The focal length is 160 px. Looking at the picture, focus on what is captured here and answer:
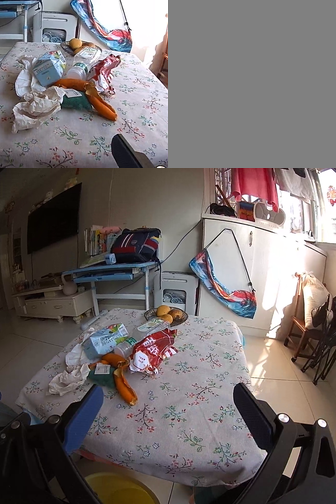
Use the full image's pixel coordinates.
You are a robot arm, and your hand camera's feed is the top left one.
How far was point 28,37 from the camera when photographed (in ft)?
4.328

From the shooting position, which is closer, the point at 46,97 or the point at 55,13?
the point at 46,97

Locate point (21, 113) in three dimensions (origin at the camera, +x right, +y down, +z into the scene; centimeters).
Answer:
(-9.6, 4.7, 23.5)

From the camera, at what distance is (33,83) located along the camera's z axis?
12.25 inches

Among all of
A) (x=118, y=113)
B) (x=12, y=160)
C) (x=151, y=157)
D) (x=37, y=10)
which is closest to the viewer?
(x=12, y=160)

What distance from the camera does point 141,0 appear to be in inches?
48.96

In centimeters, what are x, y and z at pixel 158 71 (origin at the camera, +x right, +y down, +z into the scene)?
(83.5, -14.4, 165.4)

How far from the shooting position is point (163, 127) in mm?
297

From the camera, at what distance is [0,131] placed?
0.702 ft

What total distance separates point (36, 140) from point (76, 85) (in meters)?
0.148

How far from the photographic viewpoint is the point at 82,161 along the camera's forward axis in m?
0.207

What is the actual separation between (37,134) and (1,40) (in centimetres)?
149.9

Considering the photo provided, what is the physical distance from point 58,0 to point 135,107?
4.436 feet

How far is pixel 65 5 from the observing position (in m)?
1.393

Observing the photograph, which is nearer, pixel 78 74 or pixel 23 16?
pixel 78 74

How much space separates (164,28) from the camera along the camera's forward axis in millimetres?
1412

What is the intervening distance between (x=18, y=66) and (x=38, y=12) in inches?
37.87

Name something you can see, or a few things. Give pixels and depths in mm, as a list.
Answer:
- blue carton (49, 72): 308 mm
- flowered table (137, 129): 281 mm
- plastic bottle (83, 62): 395 mm
- red snack bag (106, 70): 383 mm
- green sponge (76, 102): 291 mm
